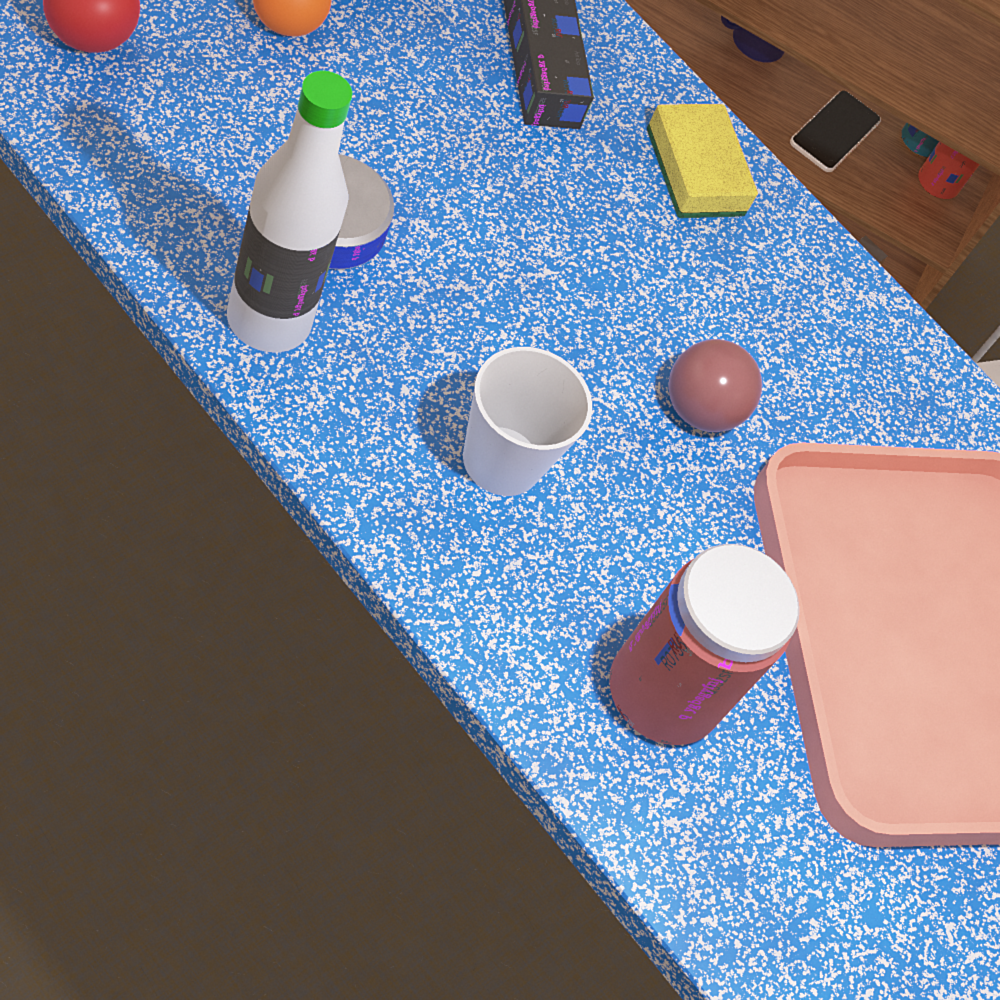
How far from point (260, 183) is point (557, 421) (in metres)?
0.258

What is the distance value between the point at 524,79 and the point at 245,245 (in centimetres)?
34.6

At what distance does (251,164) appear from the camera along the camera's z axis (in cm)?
129.3

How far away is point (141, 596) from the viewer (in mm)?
2138

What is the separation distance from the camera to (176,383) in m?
2.302

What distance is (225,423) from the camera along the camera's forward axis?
1.195 metres

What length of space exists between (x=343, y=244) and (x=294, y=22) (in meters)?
0.211

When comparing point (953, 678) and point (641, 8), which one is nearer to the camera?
point (953, 678)

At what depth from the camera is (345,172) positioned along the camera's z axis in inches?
49.86

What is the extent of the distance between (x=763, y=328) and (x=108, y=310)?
1230mm

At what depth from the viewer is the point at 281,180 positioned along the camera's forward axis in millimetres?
1084

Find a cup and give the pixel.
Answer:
(527,413)

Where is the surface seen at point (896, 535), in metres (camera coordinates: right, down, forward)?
(0.287, 0.026, 1.272)

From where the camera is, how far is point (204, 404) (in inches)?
47.49

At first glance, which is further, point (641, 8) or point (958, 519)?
point (641, 8)

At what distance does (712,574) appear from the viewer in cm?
104.6

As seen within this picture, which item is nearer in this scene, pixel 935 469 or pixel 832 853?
pixel 832 853

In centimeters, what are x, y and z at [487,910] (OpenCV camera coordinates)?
(-1.5, 48.0, 205.2)

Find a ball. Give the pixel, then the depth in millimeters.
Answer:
[715,385], 1226 millimeters
